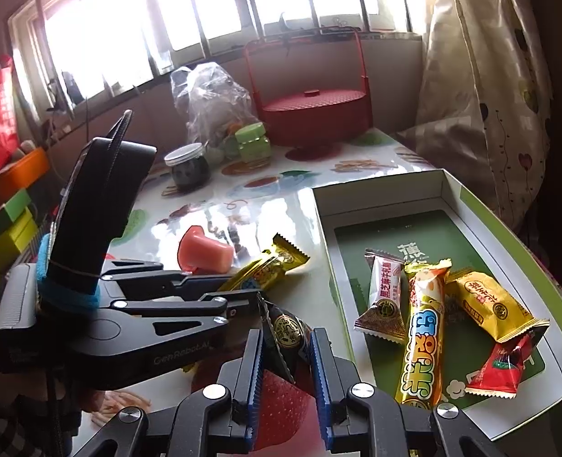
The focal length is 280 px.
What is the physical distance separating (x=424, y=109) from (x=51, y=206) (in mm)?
1080

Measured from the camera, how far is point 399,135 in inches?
26.60

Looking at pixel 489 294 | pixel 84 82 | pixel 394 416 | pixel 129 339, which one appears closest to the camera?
pixel 394 416

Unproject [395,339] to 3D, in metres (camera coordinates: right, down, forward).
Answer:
(0.071, 0.067, 0.152)

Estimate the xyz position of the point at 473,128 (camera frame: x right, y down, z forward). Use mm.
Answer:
(438, -248, 504)

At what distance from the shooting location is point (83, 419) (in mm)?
144

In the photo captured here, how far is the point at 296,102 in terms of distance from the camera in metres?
0.504

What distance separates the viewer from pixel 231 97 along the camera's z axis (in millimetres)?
502

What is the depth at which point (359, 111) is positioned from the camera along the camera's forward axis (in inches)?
19.05

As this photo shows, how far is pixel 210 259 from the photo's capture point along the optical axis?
0.782 ft

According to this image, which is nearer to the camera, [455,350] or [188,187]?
[455,350]

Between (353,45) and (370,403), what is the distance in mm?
769

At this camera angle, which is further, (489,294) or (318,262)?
(318,262)

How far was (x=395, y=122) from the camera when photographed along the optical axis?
2.288ft

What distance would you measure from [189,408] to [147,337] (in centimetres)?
5.0

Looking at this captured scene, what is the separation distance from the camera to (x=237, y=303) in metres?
0.176

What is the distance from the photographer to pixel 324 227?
0.271 meters

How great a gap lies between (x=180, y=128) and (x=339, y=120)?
1.343 ft

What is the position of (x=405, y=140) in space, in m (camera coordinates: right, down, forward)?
(0.319, -0.236, 0.653)

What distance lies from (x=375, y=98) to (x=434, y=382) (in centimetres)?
72.5

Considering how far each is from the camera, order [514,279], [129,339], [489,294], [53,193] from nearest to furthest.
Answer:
[129,339], [489,294], [514,279], [53,193]

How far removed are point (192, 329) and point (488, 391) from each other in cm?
16.0

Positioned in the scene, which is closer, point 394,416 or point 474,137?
point 394,416
